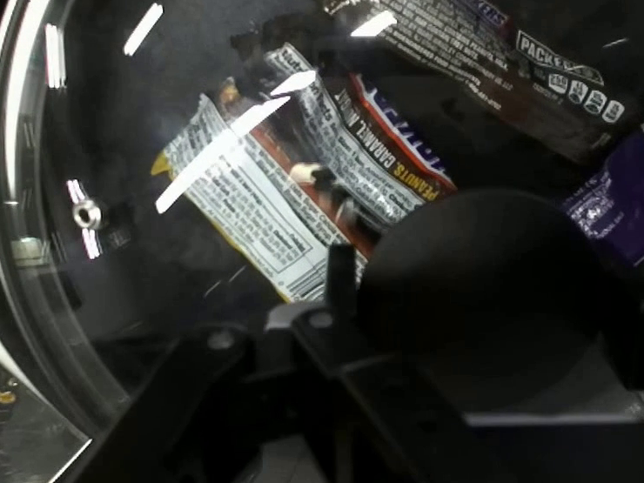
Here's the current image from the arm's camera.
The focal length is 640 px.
Input: How far into the scene is the white-backed wrapper near 277,216, counting from the camera (cm)? Answer in JSON.
Output: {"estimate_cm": 23}
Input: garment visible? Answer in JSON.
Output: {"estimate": false}
